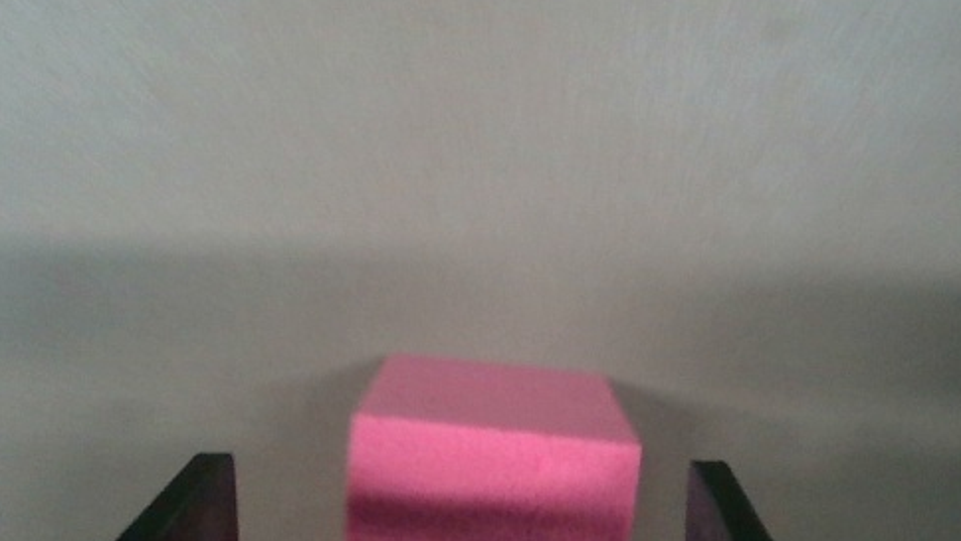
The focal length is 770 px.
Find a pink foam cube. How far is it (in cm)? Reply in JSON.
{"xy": [490, 472], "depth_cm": 15.2}
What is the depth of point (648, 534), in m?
0.218
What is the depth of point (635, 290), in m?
0.215
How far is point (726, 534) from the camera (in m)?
0.122
